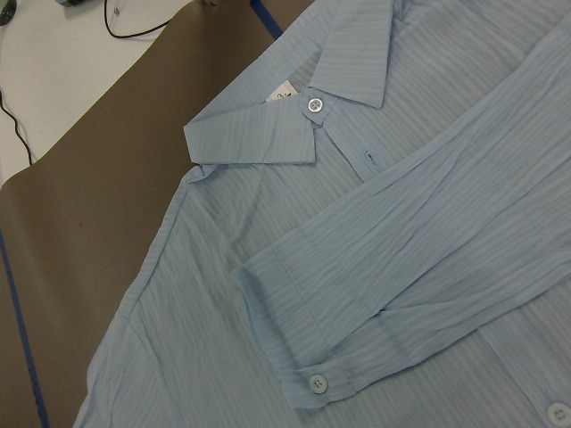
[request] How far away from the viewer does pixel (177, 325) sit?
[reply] 353 mm
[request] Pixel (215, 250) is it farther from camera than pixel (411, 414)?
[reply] Yes
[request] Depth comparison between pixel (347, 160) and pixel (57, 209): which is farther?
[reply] Pixel (57, 209)
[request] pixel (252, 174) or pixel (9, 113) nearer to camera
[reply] Pixel (252, 174)
